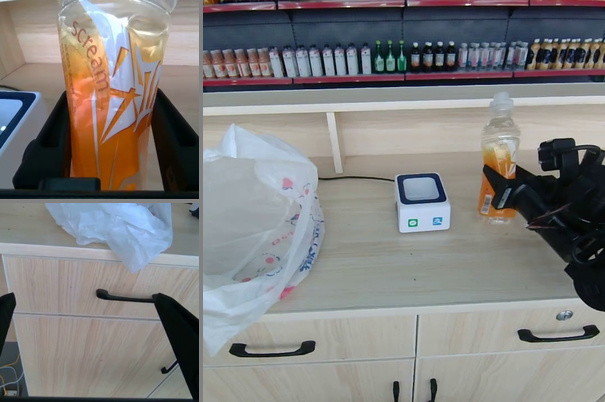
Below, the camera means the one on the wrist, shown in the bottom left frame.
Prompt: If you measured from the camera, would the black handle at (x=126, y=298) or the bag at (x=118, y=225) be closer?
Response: bag

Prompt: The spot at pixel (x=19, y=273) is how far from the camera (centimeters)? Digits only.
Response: 30.5

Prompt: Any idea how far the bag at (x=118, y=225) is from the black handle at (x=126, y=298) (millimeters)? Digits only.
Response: 148

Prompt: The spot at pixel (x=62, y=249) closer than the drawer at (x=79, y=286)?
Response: Yep

